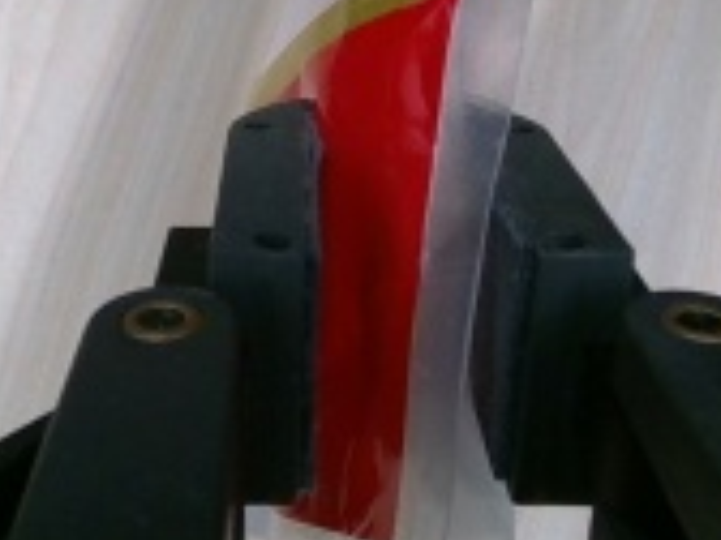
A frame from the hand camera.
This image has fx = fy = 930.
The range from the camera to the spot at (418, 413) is 4 in.
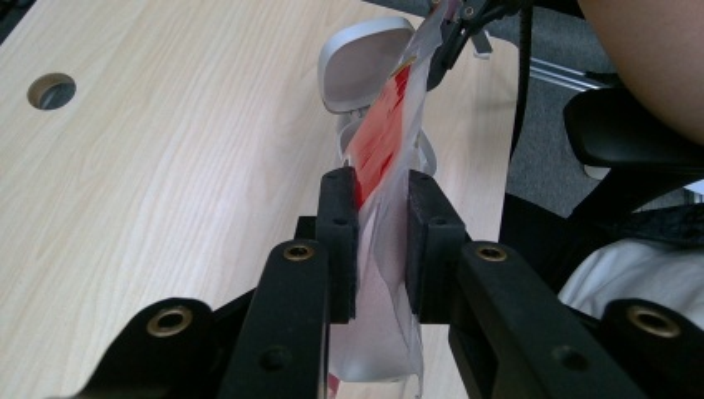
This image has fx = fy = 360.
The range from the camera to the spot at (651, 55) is 12 in.
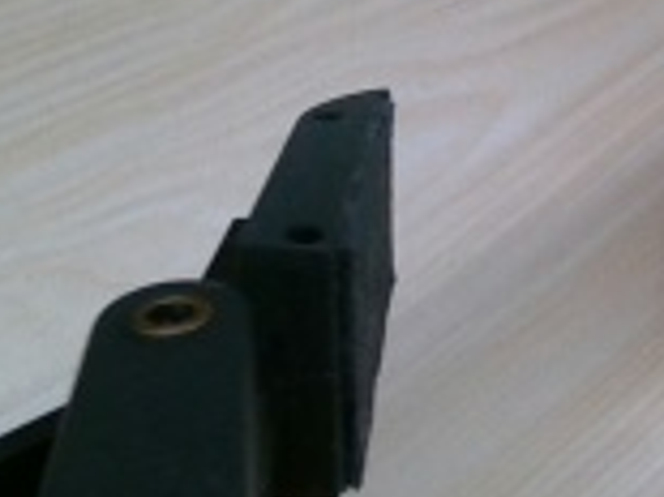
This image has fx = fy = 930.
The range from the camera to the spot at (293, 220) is 3 in.
